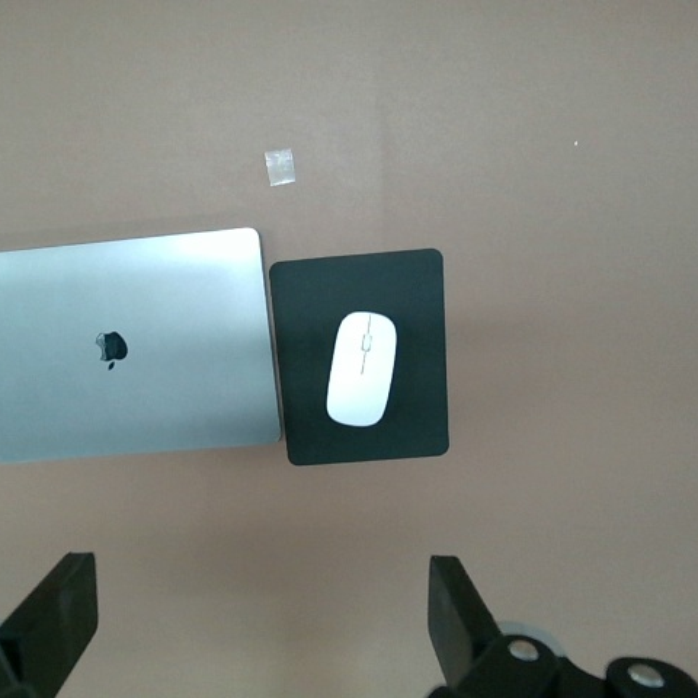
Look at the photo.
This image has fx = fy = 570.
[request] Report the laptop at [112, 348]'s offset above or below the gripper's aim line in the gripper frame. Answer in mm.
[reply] 36 millimeters up
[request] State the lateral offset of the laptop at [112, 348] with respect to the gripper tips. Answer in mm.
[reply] 170 millimeters to the left
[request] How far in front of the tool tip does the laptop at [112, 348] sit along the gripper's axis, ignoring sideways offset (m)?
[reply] 0.382 meters
